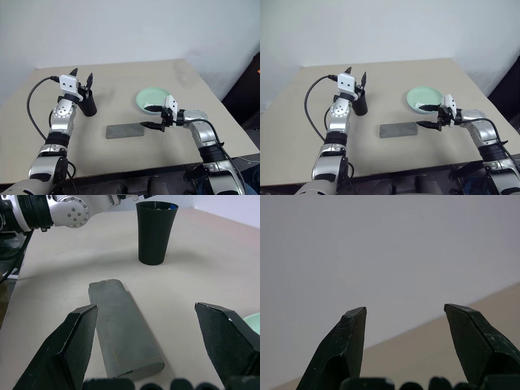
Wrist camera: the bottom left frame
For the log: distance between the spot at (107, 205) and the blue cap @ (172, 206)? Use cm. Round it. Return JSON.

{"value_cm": 12}

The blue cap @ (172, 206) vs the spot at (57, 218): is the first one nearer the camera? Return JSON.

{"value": false}

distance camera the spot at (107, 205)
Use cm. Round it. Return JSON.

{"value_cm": 27}

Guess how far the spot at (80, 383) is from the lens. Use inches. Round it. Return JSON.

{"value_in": 3}

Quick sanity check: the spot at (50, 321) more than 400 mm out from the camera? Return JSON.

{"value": false}

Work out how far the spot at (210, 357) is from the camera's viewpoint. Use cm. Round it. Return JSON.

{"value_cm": 8}

